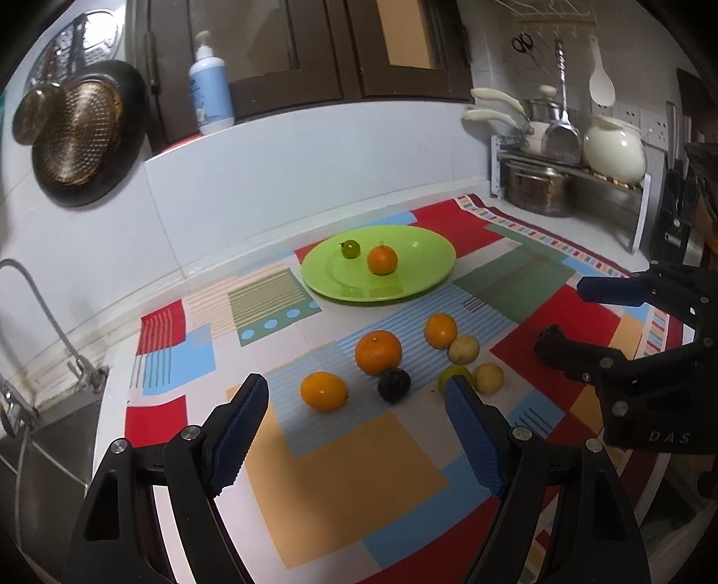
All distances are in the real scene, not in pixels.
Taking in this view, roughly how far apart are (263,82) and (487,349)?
520 mm

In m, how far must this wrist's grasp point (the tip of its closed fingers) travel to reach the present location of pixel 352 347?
0.141

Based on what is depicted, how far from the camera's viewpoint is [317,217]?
1.487 feet

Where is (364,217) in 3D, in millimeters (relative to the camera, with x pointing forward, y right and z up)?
(479, 15, 158)

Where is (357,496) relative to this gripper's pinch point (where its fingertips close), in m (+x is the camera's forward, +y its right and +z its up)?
(0.023, 0.002, -0.094)

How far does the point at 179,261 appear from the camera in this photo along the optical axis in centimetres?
37.0

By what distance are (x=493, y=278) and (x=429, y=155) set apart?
12.66 inches

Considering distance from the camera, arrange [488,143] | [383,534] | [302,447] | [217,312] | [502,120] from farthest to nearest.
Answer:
[488,143]
[502,120]
[217,312]
[302,447]
[383,534]

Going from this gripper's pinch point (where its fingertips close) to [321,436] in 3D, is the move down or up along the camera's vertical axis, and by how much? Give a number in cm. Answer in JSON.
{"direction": "down", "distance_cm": 6.8}

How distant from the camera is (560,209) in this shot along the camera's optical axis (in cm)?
46.6

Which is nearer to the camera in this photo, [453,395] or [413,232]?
[453,395]

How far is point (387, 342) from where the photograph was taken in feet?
0.746

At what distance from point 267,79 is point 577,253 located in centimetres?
61.0

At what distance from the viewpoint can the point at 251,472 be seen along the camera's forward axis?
0.173 meters

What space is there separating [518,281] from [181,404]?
427mm

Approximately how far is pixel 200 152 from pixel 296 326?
0.955 ft

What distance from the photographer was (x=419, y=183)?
519 mm

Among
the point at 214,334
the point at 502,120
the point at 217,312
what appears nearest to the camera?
the point at 214,334

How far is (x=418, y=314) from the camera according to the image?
0.296 meters

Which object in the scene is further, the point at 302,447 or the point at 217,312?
the point at 217,312

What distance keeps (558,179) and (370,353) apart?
55.8 centimetres

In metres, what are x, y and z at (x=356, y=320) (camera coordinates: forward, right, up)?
(0.304, 0.001, -0.018)

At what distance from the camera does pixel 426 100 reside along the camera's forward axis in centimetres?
48.7

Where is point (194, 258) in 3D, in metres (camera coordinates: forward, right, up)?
(0.382, -0.257, 0.074)

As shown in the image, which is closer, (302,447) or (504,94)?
(302,447)

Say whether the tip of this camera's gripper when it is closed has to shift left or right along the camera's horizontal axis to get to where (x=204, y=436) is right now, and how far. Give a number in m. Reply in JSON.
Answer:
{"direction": "left", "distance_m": 0.046}

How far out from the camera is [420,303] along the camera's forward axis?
312 mm
